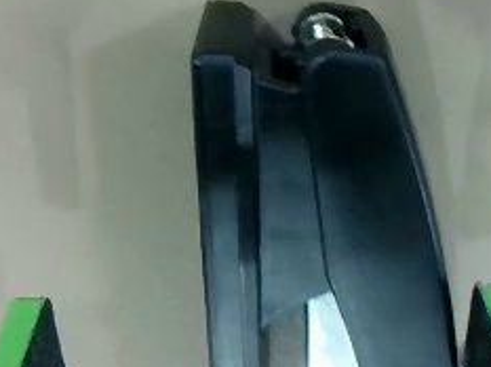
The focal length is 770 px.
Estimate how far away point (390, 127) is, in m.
0.118
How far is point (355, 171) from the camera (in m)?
0.121
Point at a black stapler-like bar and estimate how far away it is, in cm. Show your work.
Location: (319, 222)
Endpoints: (204, 267), (442, 248)
Span in the image = sqrt((442 - 204)^2 + (267 - 248)^2) = 239 px
Real span ≈ 4.1 cm
Depth = focal length * real span / span in the image = 770 * 4.1 / 239 = 13.2 cm
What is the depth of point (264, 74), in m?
0.122
